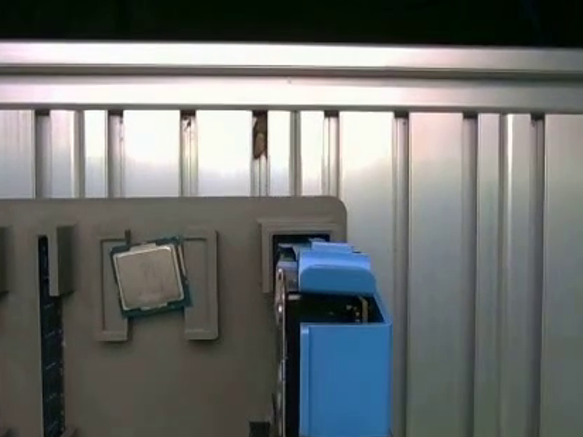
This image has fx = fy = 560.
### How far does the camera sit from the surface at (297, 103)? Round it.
That's 31 cm.

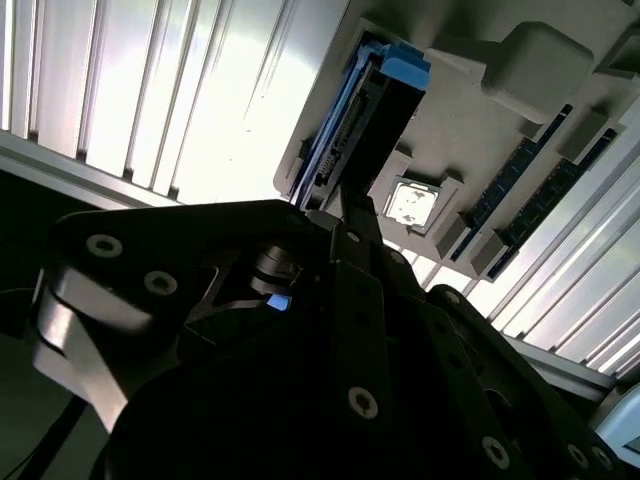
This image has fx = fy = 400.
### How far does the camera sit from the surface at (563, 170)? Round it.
That's 29 cm.

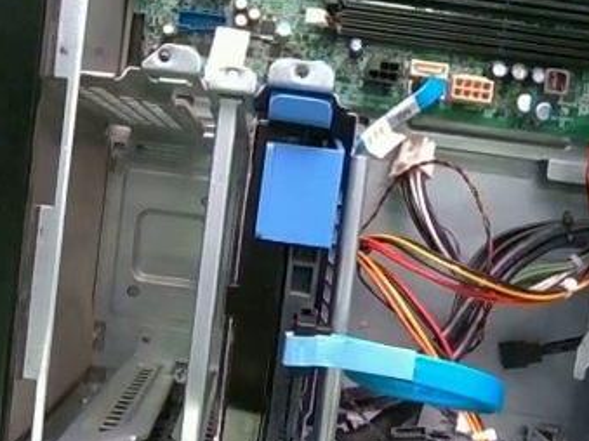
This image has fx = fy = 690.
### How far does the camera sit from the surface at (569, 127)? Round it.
That's 33 cm.

